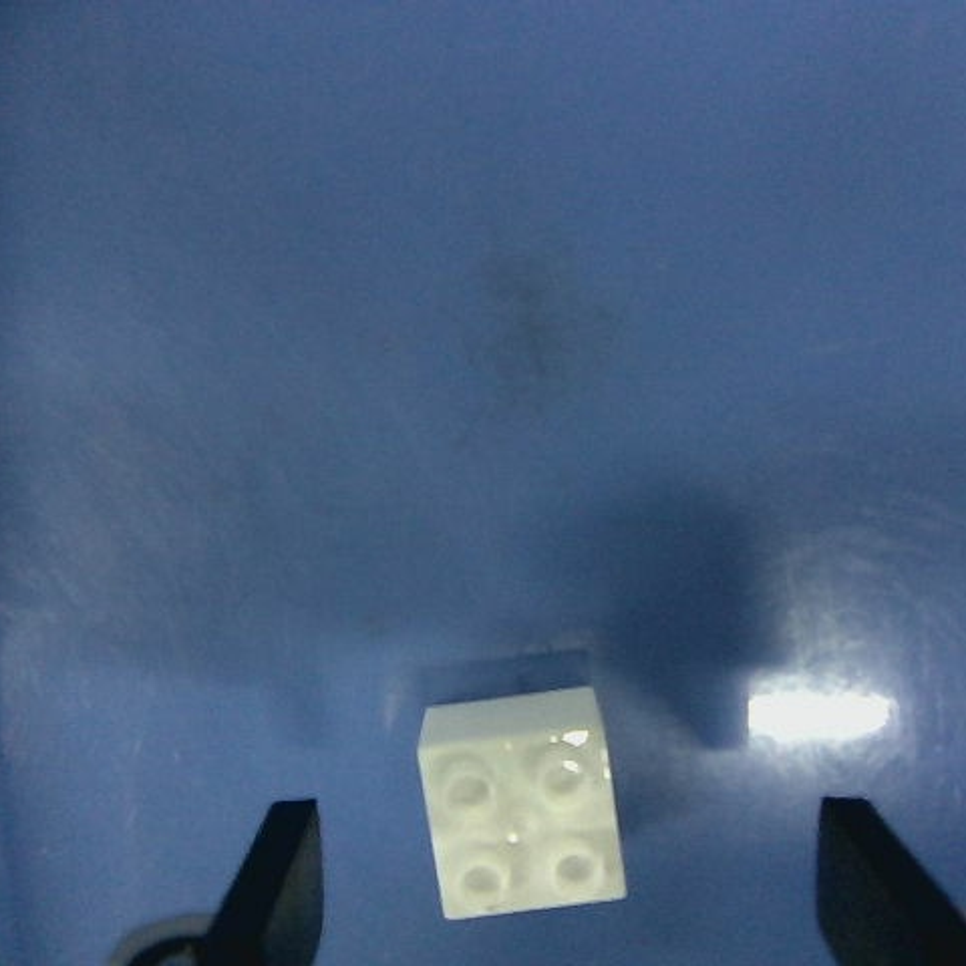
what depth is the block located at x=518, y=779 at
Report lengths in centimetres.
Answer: About 16.1 cm.
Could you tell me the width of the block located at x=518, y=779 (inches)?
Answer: About 1.3 in.
